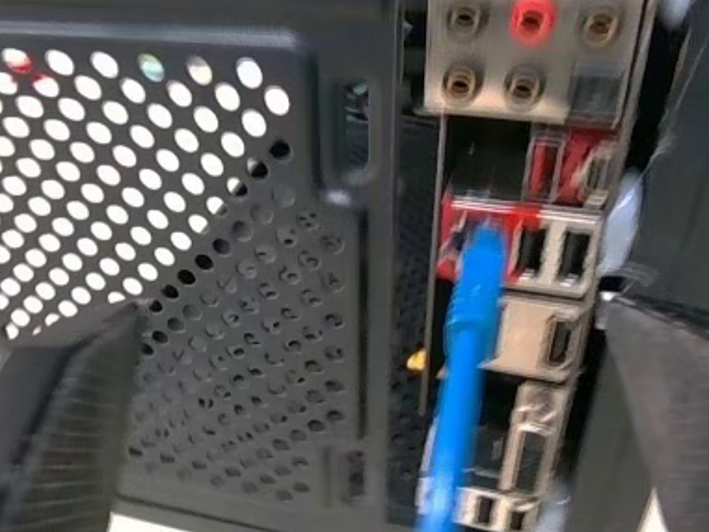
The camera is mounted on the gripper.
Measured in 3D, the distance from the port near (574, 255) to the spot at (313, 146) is 58 mm.
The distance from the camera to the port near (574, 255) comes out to 154 mm.
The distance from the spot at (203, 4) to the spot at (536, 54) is 62 mm.
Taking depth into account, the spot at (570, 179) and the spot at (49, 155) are 113 mm apart.
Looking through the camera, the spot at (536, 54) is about 132 mm away.
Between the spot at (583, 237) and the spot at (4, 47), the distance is 125 mm.
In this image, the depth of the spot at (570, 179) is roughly 146 mm.
